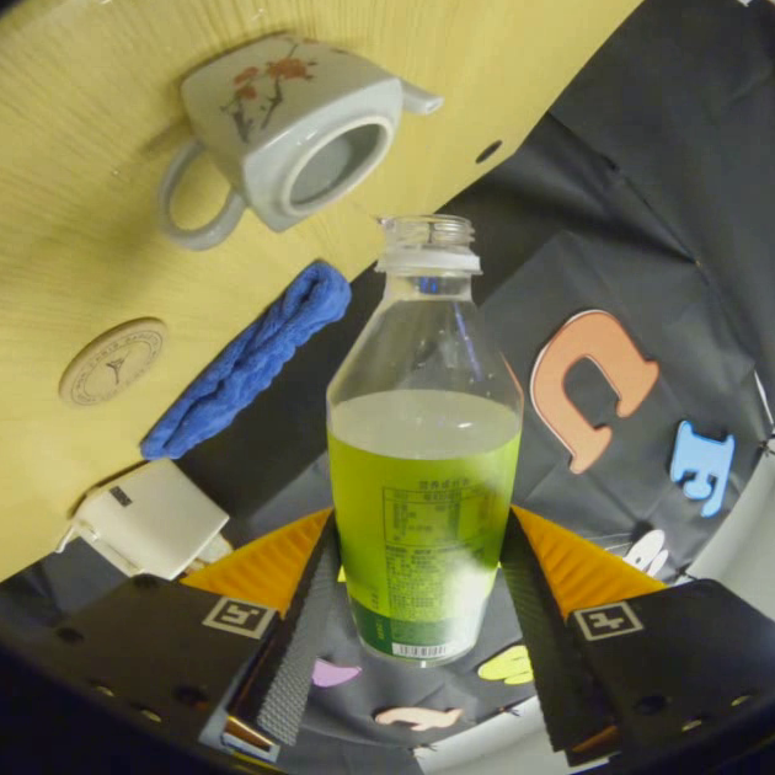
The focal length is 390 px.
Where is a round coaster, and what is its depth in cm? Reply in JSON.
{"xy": [116, 358], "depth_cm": 23.0}
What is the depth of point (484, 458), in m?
0.102
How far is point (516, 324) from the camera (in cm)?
73.4
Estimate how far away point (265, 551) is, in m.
0.096
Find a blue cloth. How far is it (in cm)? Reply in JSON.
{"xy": [313, 303], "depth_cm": 46.7}
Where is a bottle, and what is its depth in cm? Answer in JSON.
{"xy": [422, 391], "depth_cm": 10.3}
